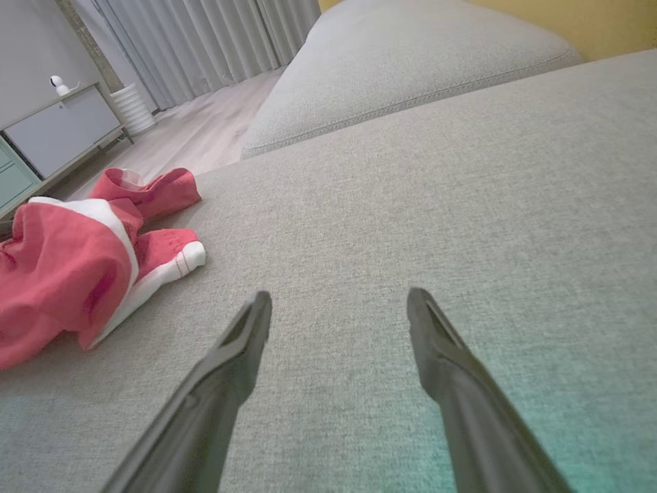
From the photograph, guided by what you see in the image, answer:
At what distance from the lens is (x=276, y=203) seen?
0.249m

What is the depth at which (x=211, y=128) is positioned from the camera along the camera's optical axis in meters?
2.312

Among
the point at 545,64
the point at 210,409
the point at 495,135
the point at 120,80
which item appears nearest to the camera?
the point at 210,409

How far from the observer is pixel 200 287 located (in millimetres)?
199

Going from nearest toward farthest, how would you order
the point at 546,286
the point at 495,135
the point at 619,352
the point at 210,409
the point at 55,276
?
1. the point at 210,409
2. the point at 619,352
3. the point at 546,286
4. the point at 55,276
5. the point at 495,135

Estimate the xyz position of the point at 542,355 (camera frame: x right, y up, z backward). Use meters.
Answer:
(0.075, -0.038, -0.113)

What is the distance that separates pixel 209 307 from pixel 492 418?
0.156 meters

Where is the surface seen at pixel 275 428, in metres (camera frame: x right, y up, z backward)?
(-0.020, -0.069, -0.123)

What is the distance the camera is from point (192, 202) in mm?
302

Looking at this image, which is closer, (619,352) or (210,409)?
(210,409)

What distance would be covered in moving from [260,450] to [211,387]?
65 mm

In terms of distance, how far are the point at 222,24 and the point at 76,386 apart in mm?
3867

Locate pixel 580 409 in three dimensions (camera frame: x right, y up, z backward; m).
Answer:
(0.079, -0.051, -0.098)

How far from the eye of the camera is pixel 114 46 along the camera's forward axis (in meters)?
3.312

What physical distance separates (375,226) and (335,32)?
1.106m

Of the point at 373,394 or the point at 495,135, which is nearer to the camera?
the point at 373,394

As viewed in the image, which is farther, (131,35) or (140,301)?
(131,35)

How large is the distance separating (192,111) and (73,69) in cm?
92.4

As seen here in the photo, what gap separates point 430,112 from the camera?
31.2cm

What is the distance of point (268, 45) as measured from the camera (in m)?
3.366

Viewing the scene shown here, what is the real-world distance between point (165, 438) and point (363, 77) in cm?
60.3

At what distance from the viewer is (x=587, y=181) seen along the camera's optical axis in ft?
0.554

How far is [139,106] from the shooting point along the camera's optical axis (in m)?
3.055
